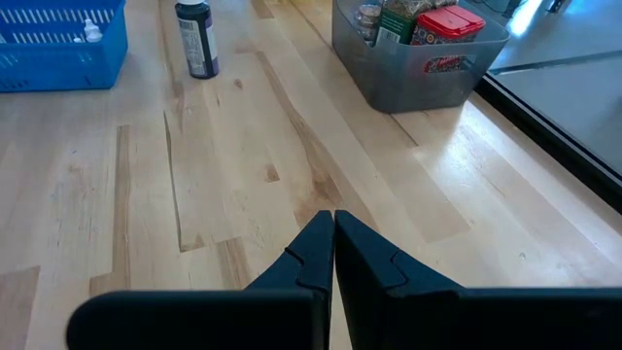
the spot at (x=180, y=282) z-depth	0.21 metres
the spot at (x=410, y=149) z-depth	0.31 metres
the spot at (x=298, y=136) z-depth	0.31 metres
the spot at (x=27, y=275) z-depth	0.21 metres
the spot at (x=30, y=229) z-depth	0.23 metres
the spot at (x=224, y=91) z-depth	0.35 metres
